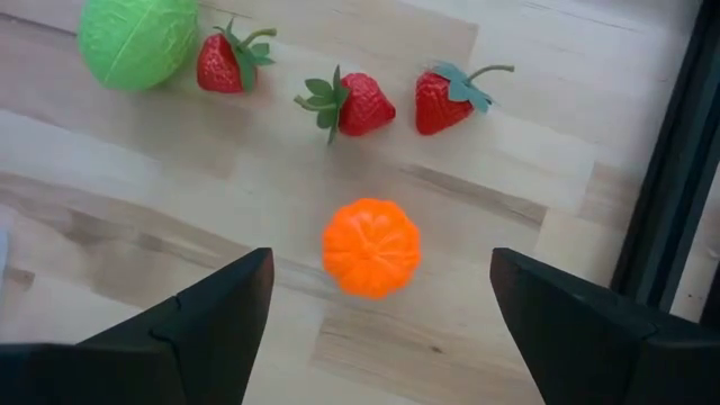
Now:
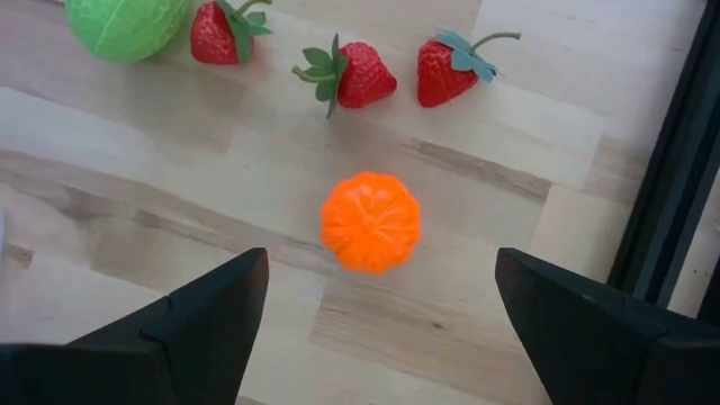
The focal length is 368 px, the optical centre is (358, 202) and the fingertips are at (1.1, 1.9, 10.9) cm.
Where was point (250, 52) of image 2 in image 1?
[254, 81]
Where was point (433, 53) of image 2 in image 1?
[431, 84]
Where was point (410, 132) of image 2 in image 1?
[408, 158]
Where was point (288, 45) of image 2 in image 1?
[290, 74]
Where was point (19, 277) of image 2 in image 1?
[20, 299]
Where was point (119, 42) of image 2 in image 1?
[129, 71]
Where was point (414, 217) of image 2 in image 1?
[414, 243]
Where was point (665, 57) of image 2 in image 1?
[652, 88]
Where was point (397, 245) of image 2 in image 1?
[397, 271]
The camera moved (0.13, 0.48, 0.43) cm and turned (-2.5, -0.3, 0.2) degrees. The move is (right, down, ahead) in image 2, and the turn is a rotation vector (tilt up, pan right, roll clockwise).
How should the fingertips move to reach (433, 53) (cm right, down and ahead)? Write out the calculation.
In image 1: (431, 84)
Lens distortion: small
Without the rotation = (431, 84) rotated by (2.5, 0.3, -0.2) degrees = (434, 66)
Disparity in y = 66 - 53 = 13 px
Pixels from centre = 66 - 202 = -136 px
Depth = (focal length · move down - pixels from centre · move ahead) / disparity = (368 · 0.48 - (-136) · 0.43) / 13 = (176.64 - (-58.48)) / 13 = 235.12 / 13 = 18.1 cm
Right of the camera = (x - centre x) · depth / focal length = (433 - 358) · 18.1 / 368 = 3.7 cm
Down from the camera = (y - centre y) · depth / focal length = (53 - 202) · 18.1 / 368 = -7.3 cm
From the fingertips = (right, down, depth) - fingertips = (3.7, -7.3, 18.1) - (1.1, 1.9, 10.9) = (2.6, -9.2, 7.2) cm
Would closing now pinch that exact spot? no
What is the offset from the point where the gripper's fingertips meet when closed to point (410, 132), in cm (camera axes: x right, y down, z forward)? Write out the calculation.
In image 1: (408, 158)
Lens distortion: small
Without the rotation = (408, 158) rotated by (2.5, 0.3, -0.2) degrees = (410, 141)
Disparity in y = 141 - 132 = 9 px, too small to triangulate
Depth ≈ 20.8 cm
Right of the camera = (x - centre x) · depth / focal length = (410 - 358) · 20.8 / 368 = 2.9 cm
Down from the camera = (y - centre y) · depth / focal length = (132 - 202) · 20.8 / 368 = -4.0 cm
From the fingertips = (right, down, depth) - fingertips = (2.9, -4.0, 20.8) - (1.1, 1.9, 10.9) = (1.8, -5.9, 9.9) cm
Would closing now pinch that exact spot? no
